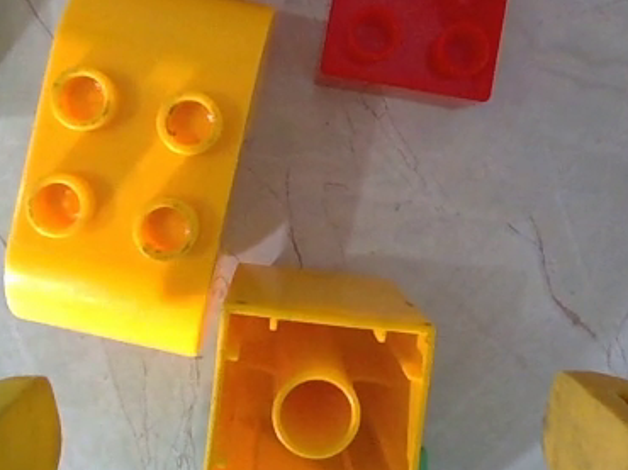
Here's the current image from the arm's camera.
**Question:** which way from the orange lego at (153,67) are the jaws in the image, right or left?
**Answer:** right

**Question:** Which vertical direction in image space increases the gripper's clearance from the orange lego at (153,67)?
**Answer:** down

